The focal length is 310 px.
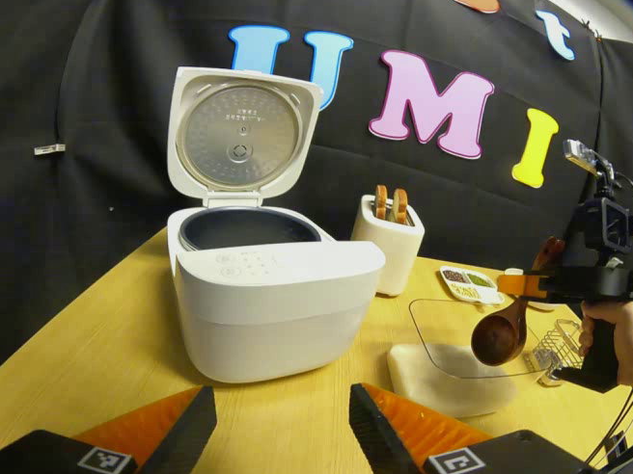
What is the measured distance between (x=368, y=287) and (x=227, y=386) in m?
0.21

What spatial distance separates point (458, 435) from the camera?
85 millimetres

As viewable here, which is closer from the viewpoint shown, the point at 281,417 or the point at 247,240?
the point at 281,417

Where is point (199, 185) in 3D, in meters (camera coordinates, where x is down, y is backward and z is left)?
(-0.097, -0.468, 0.188)

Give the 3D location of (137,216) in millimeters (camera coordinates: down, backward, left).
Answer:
(-77, -814, 534)

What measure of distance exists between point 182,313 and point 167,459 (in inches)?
9.65

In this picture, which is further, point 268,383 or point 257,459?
point 268,383

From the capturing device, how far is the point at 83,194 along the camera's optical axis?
71.7 centimetres

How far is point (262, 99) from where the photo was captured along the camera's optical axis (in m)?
0.43

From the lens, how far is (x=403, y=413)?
10.9cm

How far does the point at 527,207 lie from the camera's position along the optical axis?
85.7 centimetres

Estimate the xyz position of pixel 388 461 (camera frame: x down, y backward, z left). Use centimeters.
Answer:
(9.1, -8.1, -3.0)

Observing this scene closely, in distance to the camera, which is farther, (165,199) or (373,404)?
(165,199)

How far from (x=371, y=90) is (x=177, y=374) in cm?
81.9

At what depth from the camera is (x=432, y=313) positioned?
0.57 m

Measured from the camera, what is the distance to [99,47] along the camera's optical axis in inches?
22.21

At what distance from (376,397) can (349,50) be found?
85.2cm

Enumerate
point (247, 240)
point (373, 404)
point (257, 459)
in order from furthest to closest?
point (247, 240), point (257, 459), point (373, 404)

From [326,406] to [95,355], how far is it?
0.999 feet

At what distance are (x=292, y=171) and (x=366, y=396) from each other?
46.5 cm

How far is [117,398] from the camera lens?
248 millimetres

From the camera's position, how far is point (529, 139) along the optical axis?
0.77 m

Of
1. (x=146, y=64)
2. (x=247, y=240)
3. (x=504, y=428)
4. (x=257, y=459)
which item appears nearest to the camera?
(x=257, y=459)
